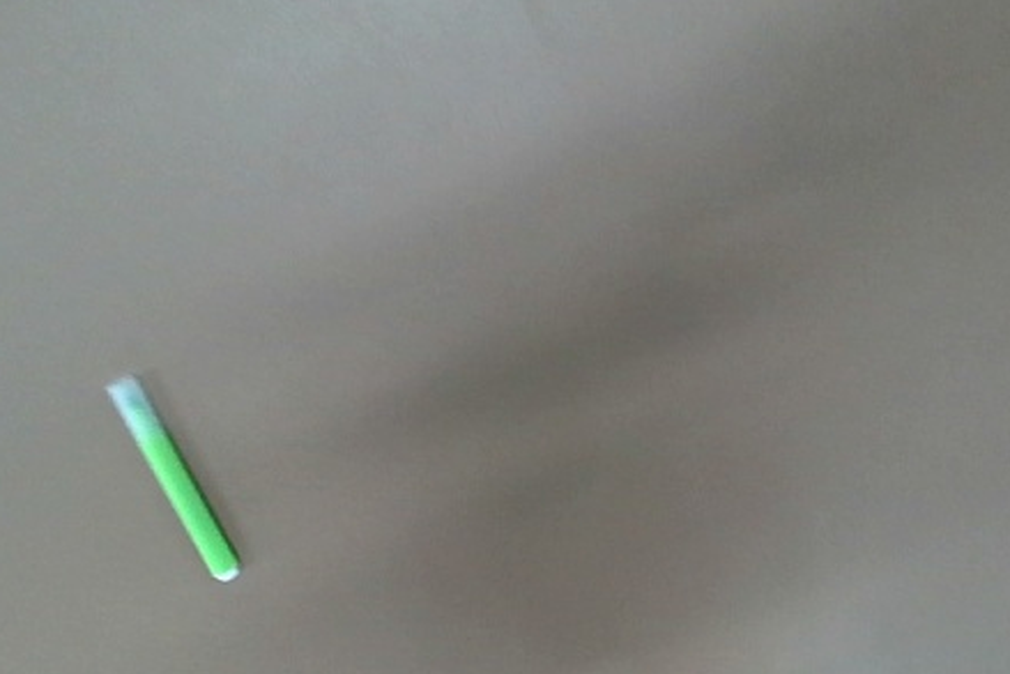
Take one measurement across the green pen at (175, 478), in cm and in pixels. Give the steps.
Physical size ≈ 13.4 cm
Endpoints: (119, 380), (232, 578)
Apparent size = sqrt((232 - 119)^2 + (578 - 380)^2) = 228 px
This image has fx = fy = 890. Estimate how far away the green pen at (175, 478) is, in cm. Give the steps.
Distance = focal length * physical size / apparent size = 890 * 13.4 / 228 = 52.3 cm
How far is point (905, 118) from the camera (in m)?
0.456
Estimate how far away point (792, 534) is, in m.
0.550
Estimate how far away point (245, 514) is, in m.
0.524
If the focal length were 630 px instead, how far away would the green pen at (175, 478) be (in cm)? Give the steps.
Distance = focal length * physical size / apparent size = 630 * 13.4 / 228 = 37.0 cm
